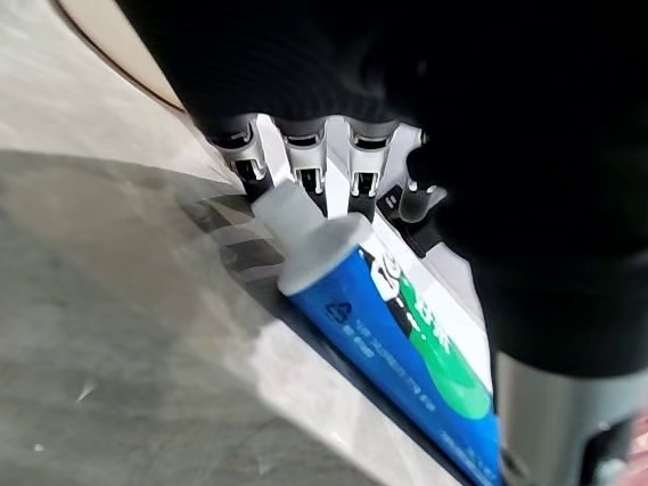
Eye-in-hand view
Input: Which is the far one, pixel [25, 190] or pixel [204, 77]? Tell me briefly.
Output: Pixel [25, 190] is deeper.
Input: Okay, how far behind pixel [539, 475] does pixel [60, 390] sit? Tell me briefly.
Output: 1.0 in more distance.
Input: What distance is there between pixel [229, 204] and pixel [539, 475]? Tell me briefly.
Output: My estimate is 6.1 in.
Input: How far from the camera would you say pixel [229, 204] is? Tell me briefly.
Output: It's roughly 6.9 in from the lens.
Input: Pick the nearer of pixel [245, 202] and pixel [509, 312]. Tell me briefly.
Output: Pixel [509, 312] is the nearer one.
